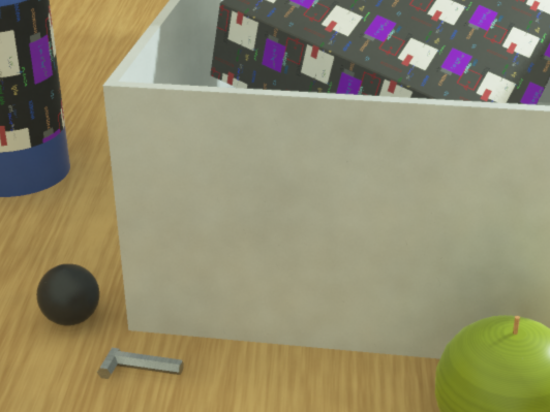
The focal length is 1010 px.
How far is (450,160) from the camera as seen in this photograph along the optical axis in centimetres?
55.3

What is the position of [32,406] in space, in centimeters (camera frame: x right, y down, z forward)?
(-14.1, 11.6, 58.8)

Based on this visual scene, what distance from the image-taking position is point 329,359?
62.2cm

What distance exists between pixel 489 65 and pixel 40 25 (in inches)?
13.22

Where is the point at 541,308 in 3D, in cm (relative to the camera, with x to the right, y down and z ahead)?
(15.6, 6.0, 59.1)

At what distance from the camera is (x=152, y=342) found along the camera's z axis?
639mm

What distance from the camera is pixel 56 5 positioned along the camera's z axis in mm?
1205

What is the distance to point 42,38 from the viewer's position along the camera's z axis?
0.766 meters

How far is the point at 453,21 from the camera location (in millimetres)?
670

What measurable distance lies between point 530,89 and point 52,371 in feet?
1.132

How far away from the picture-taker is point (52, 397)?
595 mm

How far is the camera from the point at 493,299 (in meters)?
0.593

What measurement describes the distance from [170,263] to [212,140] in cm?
9.1

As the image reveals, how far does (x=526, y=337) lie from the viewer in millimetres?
522

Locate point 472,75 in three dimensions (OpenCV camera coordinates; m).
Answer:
(0.125, -0.082, 0.637)
